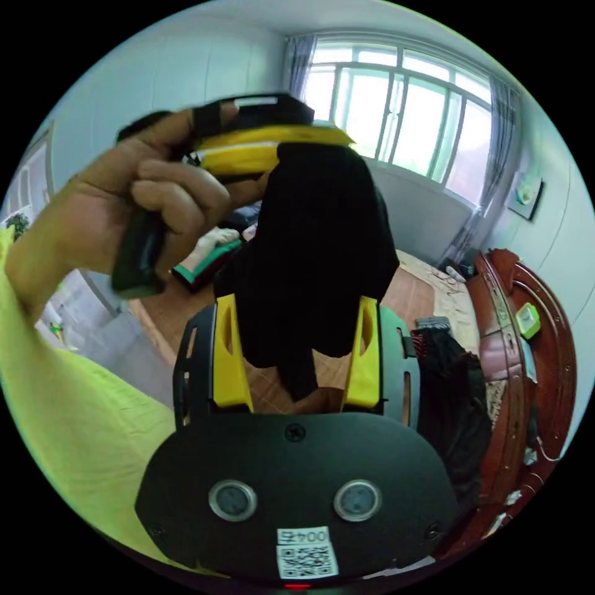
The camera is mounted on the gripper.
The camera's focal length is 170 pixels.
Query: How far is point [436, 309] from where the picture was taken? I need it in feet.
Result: Approx. 2.7 feet.
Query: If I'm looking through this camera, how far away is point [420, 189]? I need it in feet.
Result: Approx. 4.2 feet.
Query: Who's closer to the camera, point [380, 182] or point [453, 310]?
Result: Point [453, 310].
